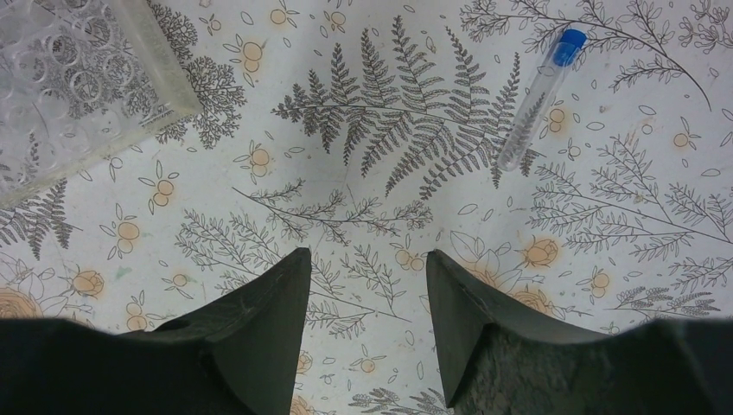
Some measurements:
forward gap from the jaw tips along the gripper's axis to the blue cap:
12.2 centimeters
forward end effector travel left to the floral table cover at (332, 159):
8.5 centimeters
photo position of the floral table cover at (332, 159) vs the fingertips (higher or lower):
higher
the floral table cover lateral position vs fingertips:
2.2 centimeters to the left
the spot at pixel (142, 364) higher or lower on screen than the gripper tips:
lower
